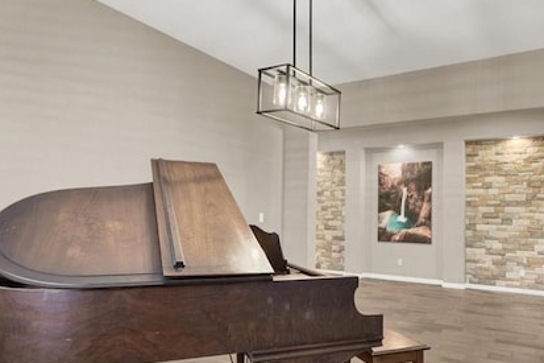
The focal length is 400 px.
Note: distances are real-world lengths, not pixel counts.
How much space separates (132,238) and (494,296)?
5695 millimetres

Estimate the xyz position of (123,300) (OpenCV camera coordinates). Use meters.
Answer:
(-0.52, 0.41, 1.39)

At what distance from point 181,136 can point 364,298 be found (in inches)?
127

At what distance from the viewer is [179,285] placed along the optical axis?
145 centimetres

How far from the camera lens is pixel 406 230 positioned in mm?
6970

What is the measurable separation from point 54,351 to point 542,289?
21.6ft

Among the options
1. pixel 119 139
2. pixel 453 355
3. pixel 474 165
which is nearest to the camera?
pixel 453 355

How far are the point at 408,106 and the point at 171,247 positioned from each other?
14.5 feet

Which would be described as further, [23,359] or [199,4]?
[199,4]

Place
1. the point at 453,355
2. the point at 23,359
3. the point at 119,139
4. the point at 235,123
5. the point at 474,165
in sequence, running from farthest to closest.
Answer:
the point at 474,165
the point at 235,123
the point at 119,139
the point at 453,355
the point at 23,359

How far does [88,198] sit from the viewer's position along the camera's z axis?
6.25 feet

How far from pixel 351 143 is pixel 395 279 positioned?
8.51ft

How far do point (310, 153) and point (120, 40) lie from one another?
2.94 metres

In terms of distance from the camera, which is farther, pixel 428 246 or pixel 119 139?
pixel 428 246

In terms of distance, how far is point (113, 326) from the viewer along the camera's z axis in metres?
1.37

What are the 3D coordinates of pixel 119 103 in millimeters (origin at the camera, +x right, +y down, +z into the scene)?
(-1420, -714, 3881)

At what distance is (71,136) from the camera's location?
11.6 feet

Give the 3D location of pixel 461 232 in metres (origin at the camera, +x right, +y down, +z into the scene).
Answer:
(3.01, 0.82, 6.18)

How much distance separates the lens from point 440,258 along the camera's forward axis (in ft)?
21.6

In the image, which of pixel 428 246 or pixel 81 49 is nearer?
pixel 81 49

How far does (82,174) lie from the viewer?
11.7 feet

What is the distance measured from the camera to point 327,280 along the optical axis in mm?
1631

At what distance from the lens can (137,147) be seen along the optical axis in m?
4.03
